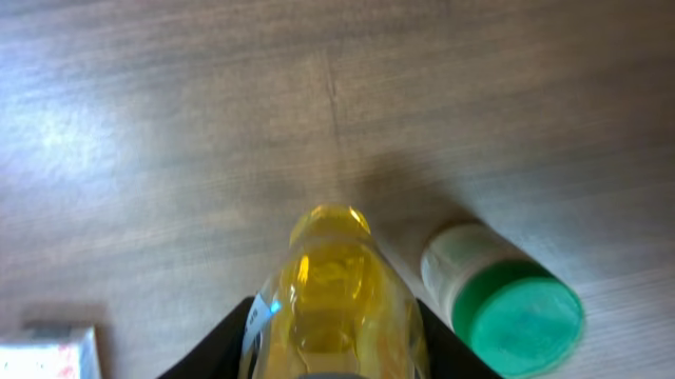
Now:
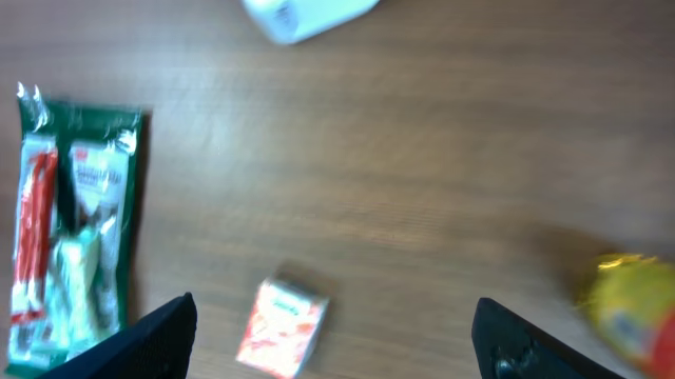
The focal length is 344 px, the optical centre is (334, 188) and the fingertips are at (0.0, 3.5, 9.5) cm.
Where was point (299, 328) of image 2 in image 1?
[59, 375]
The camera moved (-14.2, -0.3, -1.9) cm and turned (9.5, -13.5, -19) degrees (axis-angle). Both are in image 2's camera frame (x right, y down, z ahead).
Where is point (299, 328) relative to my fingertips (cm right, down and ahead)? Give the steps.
In image 1: (59, 375)
Lens distortion: small
Without the rotation = (59, 375) rotated by (-9.5, 13.5, 19) degrees = (109, 334)
Shift in x = 109 - 299 = -190 px
Pixels from centre = 109 - 334 = -225 px
Depth = (focal length · move right - pixels from centre · move ahead) / shift = (344 · (-14.2) - (-225) · (-1.9)) / (-190) = (-4884.8 - 427.5) / (-190) = -5312.3 / (-190) = 28.0 cm
Right of the camera ≈ -2.9 cm
Down from the camera ≈ 11.5 cm
Offset = (right, down, depth) - fingertips = (-2.9, 11.5, 28.0) - (0.0, 3.5, 9.5) = (-2.9, 8.0, 18.5) cm
Is that point where the fingertips would close? no
